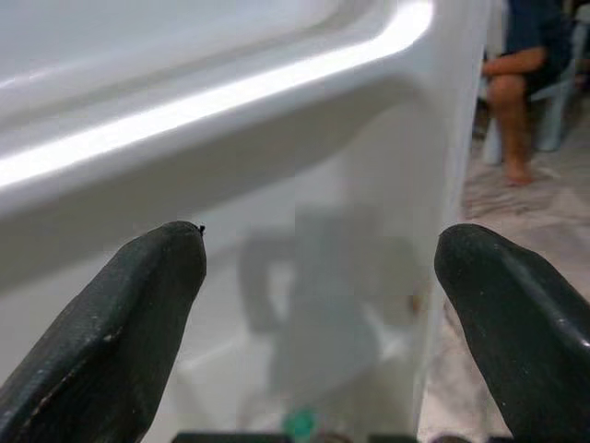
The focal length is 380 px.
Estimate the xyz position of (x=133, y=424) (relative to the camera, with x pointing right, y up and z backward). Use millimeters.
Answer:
(-29, -36, -66)

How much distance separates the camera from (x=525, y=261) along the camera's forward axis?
75 mm

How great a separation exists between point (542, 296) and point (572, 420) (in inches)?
1.27

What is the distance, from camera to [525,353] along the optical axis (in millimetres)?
69

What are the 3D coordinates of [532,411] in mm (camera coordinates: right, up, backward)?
(43, -35, -69)

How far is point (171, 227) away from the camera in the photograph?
3.59 inches

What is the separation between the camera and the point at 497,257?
7.8cm

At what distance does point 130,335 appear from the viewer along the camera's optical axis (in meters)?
0.062

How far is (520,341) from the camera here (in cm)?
7.0

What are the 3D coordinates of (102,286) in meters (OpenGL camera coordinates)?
(-0.034, -0.012, -0.066)

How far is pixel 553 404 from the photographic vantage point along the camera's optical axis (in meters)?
0.064

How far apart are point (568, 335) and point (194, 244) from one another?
0.257 ft

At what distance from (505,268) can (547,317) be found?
1.3cm

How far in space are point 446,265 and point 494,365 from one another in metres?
0.028

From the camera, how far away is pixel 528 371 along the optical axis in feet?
0.225

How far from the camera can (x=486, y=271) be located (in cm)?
8.1
